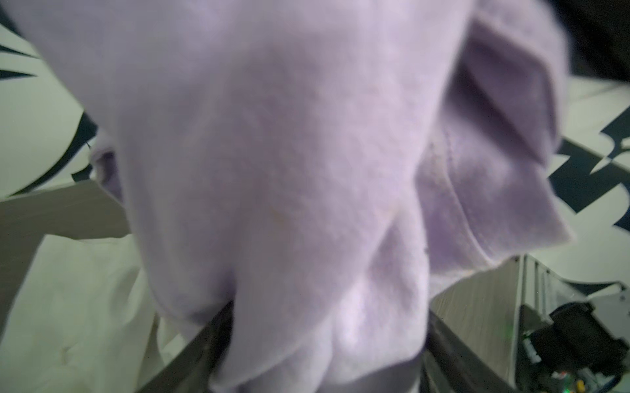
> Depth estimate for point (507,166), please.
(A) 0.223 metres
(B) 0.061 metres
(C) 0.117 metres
B
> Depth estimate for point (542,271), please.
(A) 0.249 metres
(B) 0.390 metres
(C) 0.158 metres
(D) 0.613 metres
D
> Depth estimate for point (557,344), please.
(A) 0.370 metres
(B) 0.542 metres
A
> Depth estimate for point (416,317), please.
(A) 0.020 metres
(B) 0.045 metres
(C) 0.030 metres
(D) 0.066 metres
D
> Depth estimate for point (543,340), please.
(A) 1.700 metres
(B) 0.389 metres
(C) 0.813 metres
B
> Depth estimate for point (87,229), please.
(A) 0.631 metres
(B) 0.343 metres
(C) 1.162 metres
B
